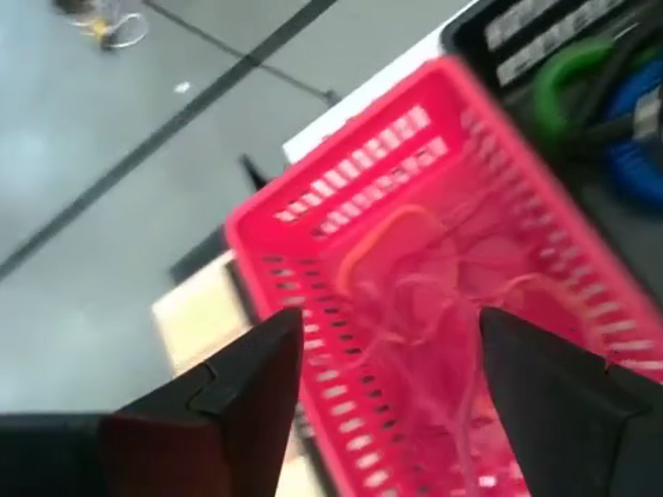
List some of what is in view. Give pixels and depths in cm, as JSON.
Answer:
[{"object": "red basket", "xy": [462, 332], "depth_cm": 19.6}]

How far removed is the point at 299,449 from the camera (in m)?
0.352

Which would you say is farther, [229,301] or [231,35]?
[231,35]

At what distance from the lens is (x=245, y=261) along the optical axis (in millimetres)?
188

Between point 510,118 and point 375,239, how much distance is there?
0.273 feet

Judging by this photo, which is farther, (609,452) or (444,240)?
(444,240)

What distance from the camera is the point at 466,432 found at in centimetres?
18.1

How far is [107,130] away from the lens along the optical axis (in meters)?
1.873

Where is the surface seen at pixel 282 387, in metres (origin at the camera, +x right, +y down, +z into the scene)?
(-0.009, 0.027, 0.086)

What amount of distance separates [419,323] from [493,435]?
0.056 meters

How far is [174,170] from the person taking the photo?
1.662m

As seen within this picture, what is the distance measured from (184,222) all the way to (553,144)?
1.541m

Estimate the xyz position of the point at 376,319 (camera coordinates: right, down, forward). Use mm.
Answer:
(22, 34, 215)

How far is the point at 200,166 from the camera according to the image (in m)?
1.609

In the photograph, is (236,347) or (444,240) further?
(444,240)

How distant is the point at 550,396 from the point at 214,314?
0.367 metres

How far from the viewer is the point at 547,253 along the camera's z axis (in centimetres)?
17.2

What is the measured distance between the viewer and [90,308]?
1.738 metres
